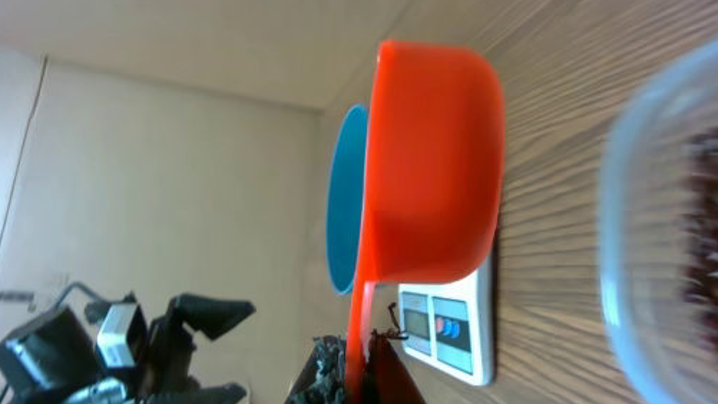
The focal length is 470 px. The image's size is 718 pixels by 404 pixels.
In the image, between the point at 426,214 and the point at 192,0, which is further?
the point at 192,0

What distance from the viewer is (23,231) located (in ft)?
3.26

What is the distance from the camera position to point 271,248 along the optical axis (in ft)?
3.75

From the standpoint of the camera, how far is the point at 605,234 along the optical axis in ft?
0.54

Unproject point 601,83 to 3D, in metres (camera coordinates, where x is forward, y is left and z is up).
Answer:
(0.272, -0.144, 0.070)

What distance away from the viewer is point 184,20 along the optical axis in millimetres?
752

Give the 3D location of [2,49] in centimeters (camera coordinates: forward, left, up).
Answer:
(95.0, 72.9, 31.3)

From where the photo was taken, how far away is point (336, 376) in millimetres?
74

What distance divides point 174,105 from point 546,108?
931 mm

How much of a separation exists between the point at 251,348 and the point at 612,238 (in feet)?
3.54

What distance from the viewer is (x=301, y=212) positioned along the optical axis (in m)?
1.16

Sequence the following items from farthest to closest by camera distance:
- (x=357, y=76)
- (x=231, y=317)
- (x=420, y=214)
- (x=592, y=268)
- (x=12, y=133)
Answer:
1. (x=12, y=133)
2. (x=357, y=76)
3. (x=231, y=317)
4. (x=592, y=268)
5. (x=420, y=214)

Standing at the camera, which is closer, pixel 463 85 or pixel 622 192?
pixel 463 85

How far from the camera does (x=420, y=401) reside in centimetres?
6.7

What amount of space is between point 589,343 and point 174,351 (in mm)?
383

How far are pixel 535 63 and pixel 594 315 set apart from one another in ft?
0.60

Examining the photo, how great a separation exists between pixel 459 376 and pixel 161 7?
68.3 centimetres

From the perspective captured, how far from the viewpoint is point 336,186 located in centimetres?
48.8

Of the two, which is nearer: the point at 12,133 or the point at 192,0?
the point at 192,0

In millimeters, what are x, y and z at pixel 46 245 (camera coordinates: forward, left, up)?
(1005, 669, -93)

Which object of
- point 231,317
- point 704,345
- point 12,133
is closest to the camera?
point 704,345

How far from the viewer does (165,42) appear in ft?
2.73

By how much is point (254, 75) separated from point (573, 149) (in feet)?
2.55
